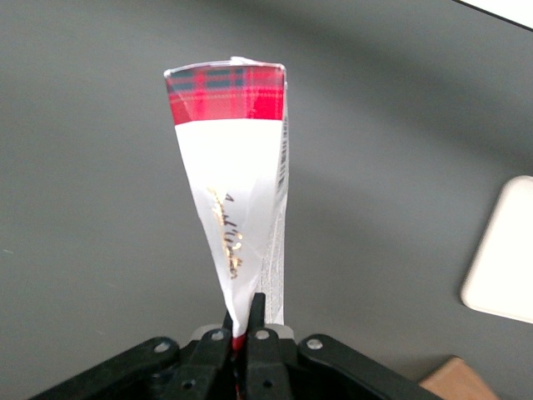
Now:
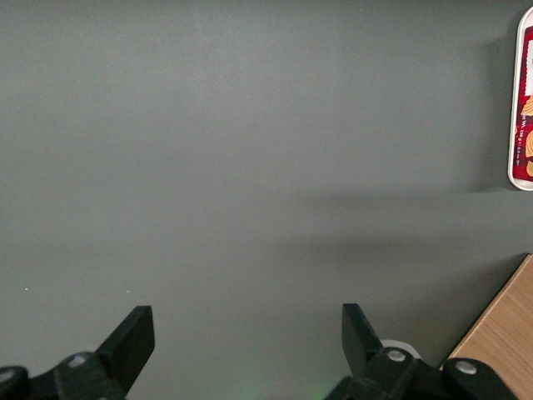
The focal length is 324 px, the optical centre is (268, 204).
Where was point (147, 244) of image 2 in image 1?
[143, 249]
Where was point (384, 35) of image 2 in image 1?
[406, 154]
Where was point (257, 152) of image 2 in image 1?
hidden
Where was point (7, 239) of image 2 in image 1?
[6, 200]
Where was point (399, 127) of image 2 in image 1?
[392, 227]
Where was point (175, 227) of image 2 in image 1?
[175, 243]
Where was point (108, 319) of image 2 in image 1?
[77, 303]
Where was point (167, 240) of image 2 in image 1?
[163, 252]
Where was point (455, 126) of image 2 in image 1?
[434, 242]
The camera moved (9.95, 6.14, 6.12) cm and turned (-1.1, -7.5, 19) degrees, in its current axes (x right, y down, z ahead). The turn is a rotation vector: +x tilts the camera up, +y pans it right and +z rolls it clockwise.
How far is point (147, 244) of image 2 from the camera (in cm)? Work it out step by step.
Same point in image 1: (143, 249)
Lens distortion: small
Without the rotation = (143, 249) rotated by (1.1, 7.5, -19) degrees = (208, 271)
Shift in x = 208 - 147 = 61 px
Pixels from centre = 208 - 268 = -60 px
Depth = (focal length * move right - pixels from centre * move ahead) / shift = (324 * 9.95 - (-60) * 6.12) / 61 = (3223.8 - (-367.2)) / 61 = 3591 / 61 = 58.9 cm
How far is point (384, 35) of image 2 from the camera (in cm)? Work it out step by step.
Same point in image 1: (406, 154)
Lens distortion: small
Without the rotation = (406, 154) rotated by (1.1, 7.5, -19) degrees = (432, 92)
Shift in y = 92 - 35 = 57 px
Pixels from centre = 92 - 204 = -112 px
Depth = (focal length * move down - pixels from centre * move ahead) / shift = (324 * 6.14 - (-112) * 6.12) / 57 = (1989.36 - (-685.44)) / 57 = 2674.8 / 57 = 46.9 cm
